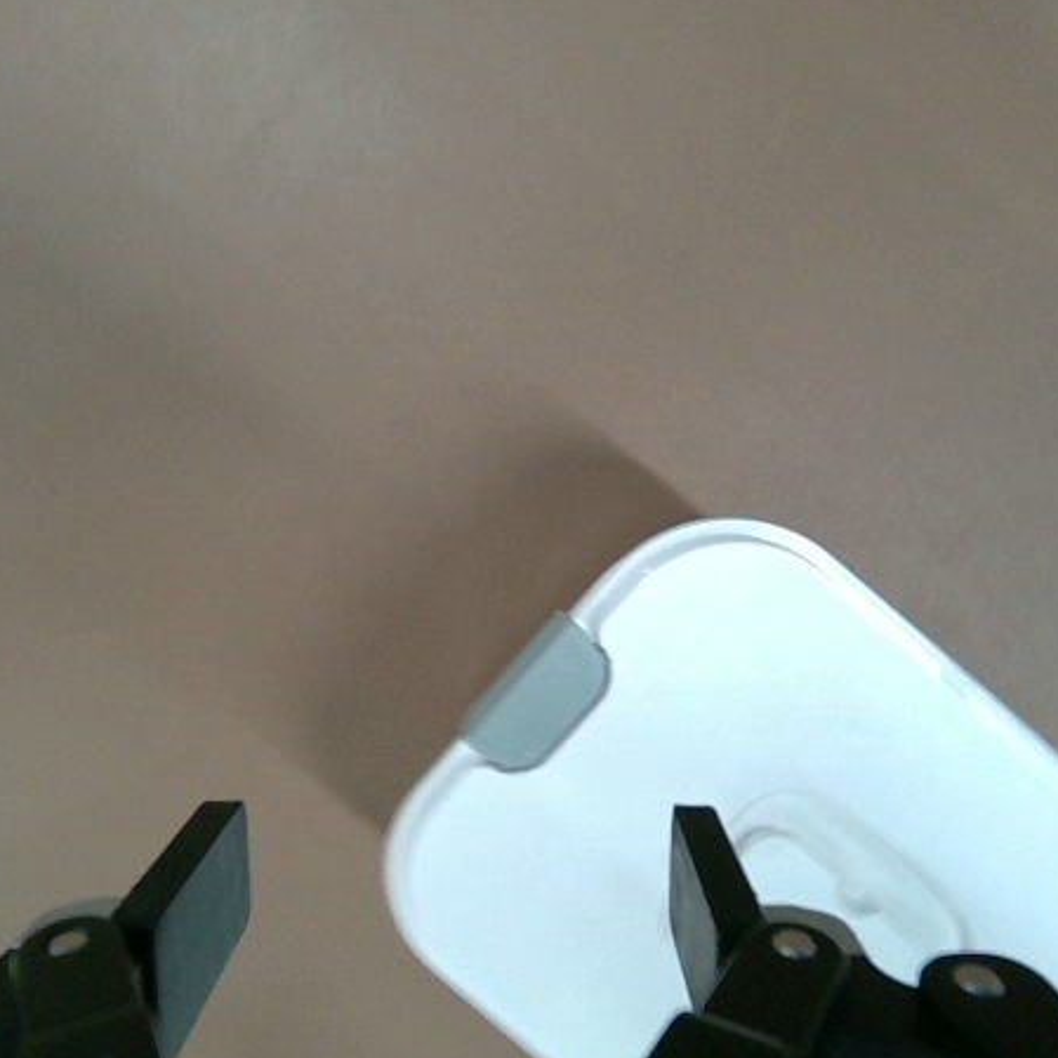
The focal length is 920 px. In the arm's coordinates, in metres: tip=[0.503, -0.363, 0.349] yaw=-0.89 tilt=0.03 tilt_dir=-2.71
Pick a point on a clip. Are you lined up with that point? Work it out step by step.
Clip: pixel (540, 691)
Where the gripper would land: (500, 563)
Offset right in the picture: about 0.019 m
Offset up in the picture: about -0.026 m
Picture right, in the arm's axes = (cos(yaw), sin(yaw)) = (cos(-0.89), sin(-0.89)) = (0.629, -0.777)
Picture up, in the arm's axes = (-sin(yaw), cos(yaw)) = (0.777, 0.629)
Move = offset right * picture right + offset up * picture up = 0.019 * (0.629, -0.777) + (-0.026) * (0.777, 0.629) = (-0.008, -0.031) m
New position = tip + move = (0.503, -0.363) + (-0.008, -0.031) = (0.495, -0.394) m
Distance to move = sqrt((-0.008)^2 + (-0.031)^2) = 0.032 m
Lined up (within 0.02 m)? 0.032 >= 0.02, so no
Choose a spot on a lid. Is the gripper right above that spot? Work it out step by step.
Lid: pixel (884, 726)
Where the gripper would land: (500, 563)
Offset right in the picture: about 0.158 m
Offset up in the picture: about -0.045 m
Picture right, in the arm's axes = (cos(yaw), sin(yaw)) = (cos(-0.89), sin(-0.89)) = (0.629, -0.777)
Picture up, in the arm's axes = (-sin(yaw), cos(yaw)) = (0.777, 0.629)
Move = offset right * picture right + offset up * picture up = 0.158 * (0.629, -0.777) + (-0.045) * (0.777, 0.629) = (0.064, -0.151) m
New position = tip + move = (0.503, -0.363) + (0.064, -0.151) = (0.567, -0.514) m
Distance to move = sqrt(0.064^2 + (-0.151)^2) = 0.164 m
Lined up (within 0.02 m)? 0.164 >= 0.02, so no
